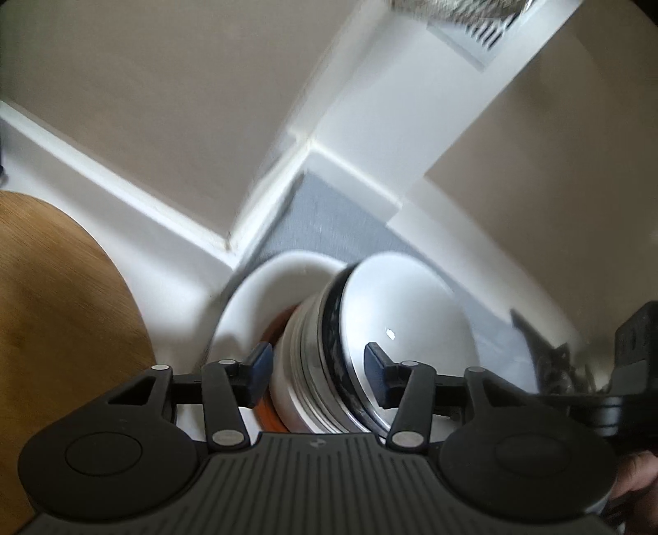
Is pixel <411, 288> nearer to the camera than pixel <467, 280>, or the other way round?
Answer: pixel <411, 288>
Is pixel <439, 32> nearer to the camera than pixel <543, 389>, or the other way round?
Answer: pixel <439, 32>
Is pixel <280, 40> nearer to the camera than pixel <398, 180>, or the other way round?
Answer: pixel <280, 40>
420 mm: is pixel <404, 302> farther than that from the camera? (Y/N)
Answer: N
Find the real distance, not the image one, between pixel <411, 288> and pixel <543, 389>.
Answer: 477 mm
